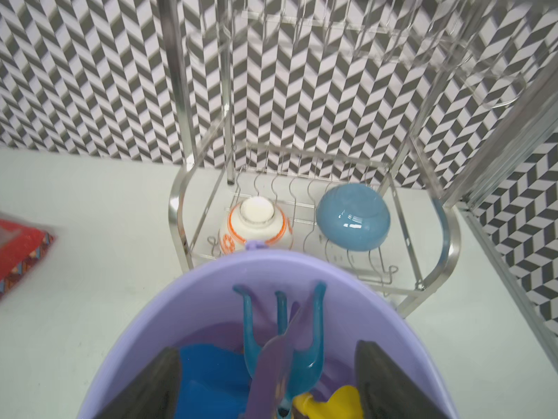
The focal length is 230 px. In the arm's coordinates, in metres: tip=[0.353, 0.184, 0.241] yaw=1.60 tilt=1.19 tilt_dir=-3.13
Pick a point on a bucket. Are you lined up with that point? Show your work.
Bucket: at (154, 309)
Where the gripper would land if it went straight down: (246, 411)
Gap right in the image: about -0.061 m
Gap up in the image: about 0.032 m
Image right, in the arm's axes = (cos(yaw), sin(yaw)) = (cos(1.60), sin(1.60)) = (-0.029, 1.000)
Image up, in the arm's axes = (-sin(yaw), cos(yaw)) = (-1.000, -0.029)
Move = gap right * image right + gap up * image up = -0.061 * (-0.029, 1.000) + 0.032 * (-1.000, -0.029) = (-0.030, -0.062) m
Goal = tip + move = (0.353, 0.184) + (-0.030, -0.062) = (0.323, 0.122) m
Length of the move = sqrt((-0.030)^2 + (-0.062)^2) = 0.069 m
Lined up (within 0.02 m)? 0.069 >= 0.02, so no
